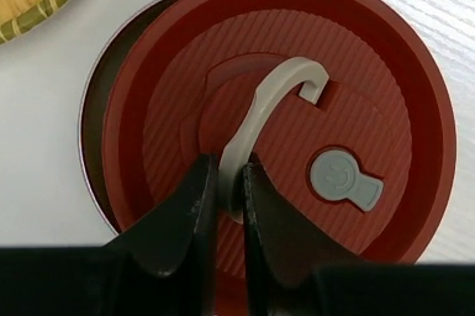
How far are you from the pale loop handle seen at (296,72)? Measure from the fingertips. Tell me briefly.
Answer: The gap is 3.6 centimetres.
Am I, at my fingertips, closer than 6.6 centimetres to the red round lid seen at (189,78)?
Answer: yes
